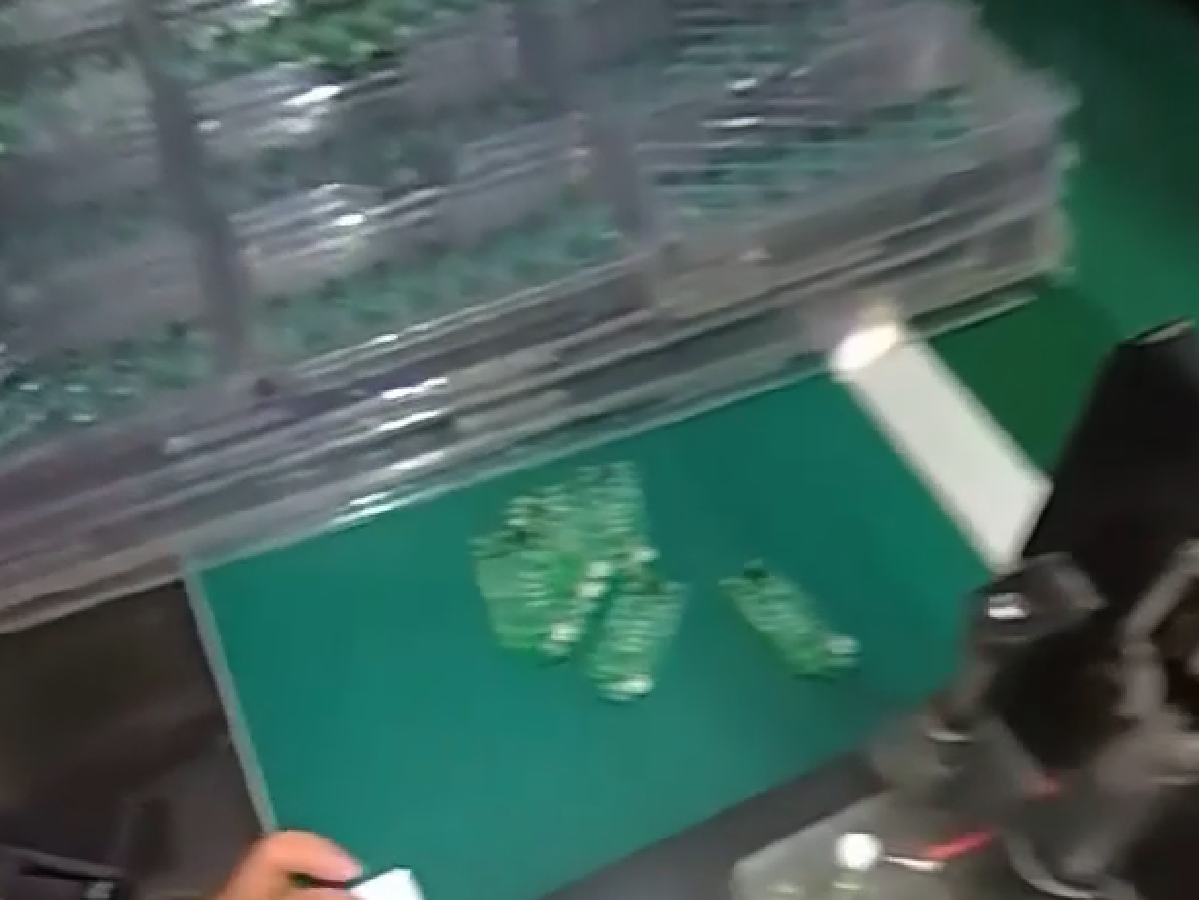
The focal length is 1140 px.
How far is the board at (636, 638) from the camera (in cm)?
44.5
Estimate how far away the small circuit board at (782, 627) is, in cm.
44.7
